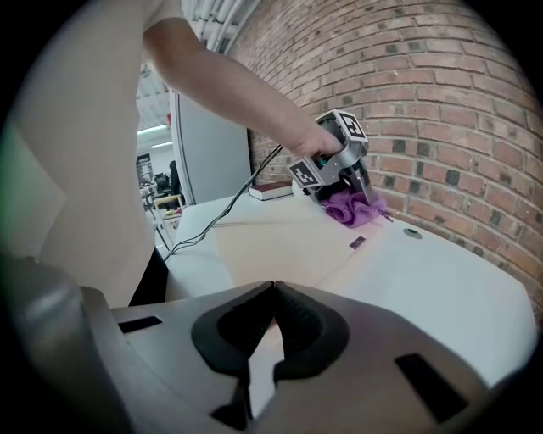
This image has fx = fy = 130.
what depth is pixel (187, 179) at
about 86.3 cm
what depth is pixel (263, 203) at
about 57.0 cm
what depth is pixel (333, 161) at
about 19.0 cm
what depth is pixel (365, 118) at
about 33.1 cm
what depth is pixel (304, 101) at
about 51.2 cm
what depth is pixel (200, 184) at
about 92.7 cm
